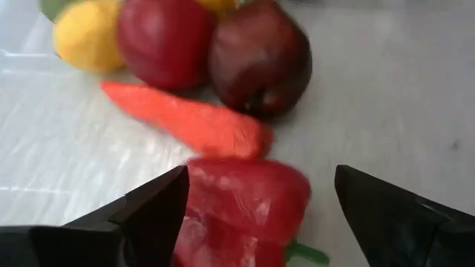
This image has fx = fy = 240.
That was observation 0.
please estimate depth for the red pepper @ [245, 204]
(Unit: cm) 10.3
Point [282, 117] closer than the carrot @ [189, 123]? No.
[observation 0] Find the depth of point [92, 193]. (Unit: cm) 16.9
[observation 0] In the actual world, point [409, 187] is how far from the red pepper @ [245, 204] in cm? 12.1
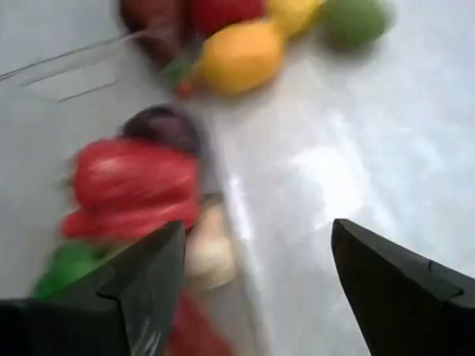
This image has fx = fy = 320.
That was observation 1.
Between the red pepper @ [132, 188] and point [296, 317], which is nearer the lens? red pepper @ [132, 188]
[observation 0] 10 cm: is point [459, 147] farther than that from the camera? Yes.
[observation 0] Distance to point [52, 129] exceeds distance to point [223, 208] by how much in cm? 8.1
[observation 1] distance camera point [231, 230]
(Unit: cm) 27.2
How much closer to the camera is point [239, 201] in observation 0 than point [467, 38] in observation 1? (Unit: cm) 18.3
